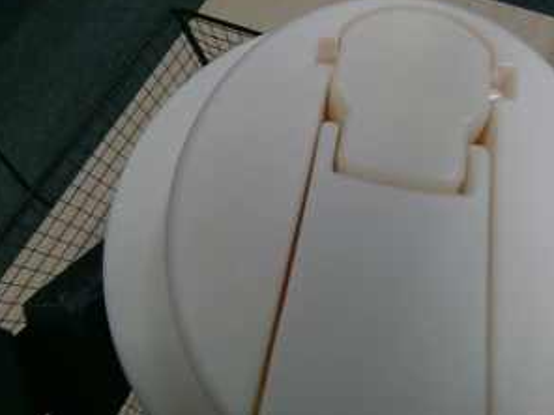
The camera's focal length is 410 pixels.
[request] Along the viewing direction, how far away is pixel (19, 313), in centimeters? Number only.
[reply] 43.3
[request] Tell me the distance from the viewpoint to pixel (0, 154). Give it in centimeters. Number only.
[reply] 130.7
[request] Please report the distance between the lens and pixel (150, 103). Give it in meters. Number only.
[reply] 0.490
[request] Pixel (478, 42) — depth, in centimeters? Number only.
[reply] 7.1
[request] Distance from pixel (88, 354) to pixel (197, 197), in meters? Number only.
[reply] 0.032
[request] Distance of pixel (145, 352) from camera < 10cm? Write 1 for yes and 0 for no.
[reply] 1
